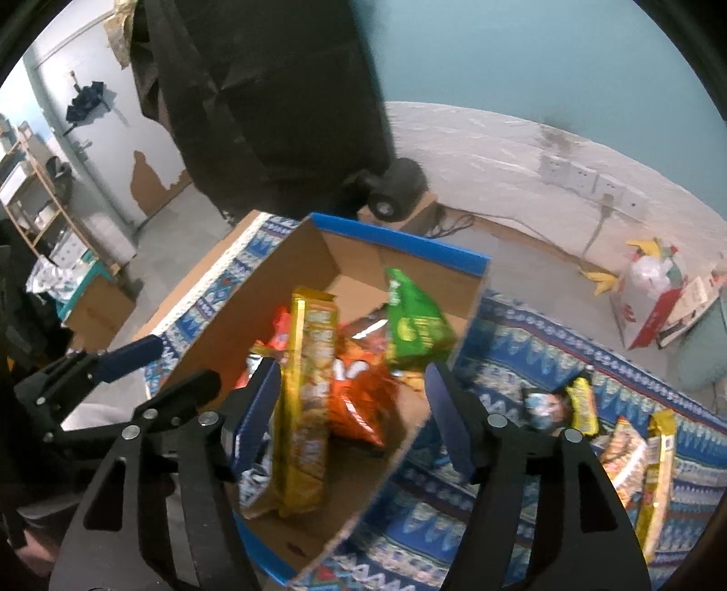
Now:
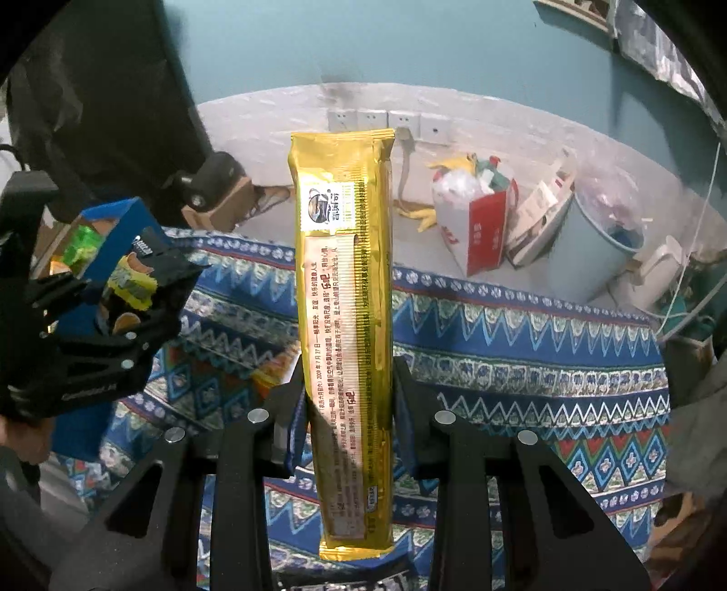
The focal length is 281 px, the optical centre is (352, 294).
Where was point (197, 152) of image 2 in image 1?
[381, 152]
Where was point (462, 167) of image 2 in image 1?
[655, 254]
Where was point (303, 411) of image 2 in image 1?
on the gripper
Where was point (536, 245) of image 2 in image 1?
[681, 334]
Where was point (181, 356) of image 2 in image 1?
hidden
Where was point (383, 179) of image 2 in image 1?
moved
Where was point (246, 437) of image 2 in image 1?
on the gripper
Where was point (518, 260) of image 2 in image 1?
[665, 344]
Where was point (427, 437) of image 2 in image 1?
on the gripper
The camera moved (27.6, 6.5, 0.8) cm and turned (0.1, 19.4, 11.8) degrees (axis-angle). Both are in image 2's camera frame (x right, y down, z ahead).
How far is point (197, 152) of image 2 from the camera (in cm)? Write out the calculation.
Same point in image 1: (381, 152)
Lens distortion: too large to triangulate
Depth ~ 80.4 cm
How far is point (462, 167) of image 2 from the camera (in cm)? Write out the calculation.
Same point in image 1: (655, 254)
Lens distortion: too large to triangulate
Depth ~ 56.3 cm
